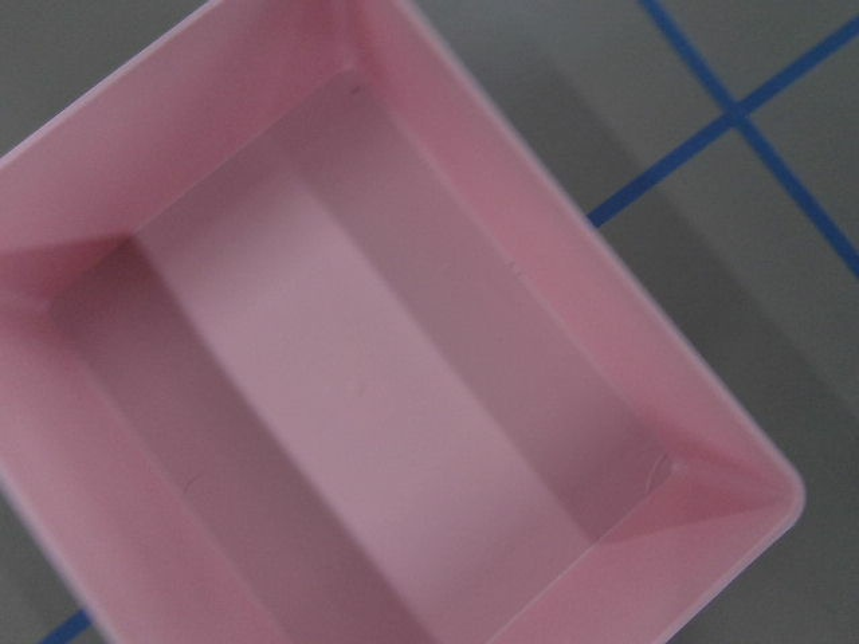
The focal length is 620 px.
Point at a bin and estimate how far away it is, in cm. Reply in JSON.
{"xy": [403, 404], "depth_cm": 34.6}
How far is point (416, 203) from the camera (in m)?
0.36
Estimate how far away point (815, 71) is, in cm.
37.1
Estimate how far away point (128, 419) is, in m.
0.34
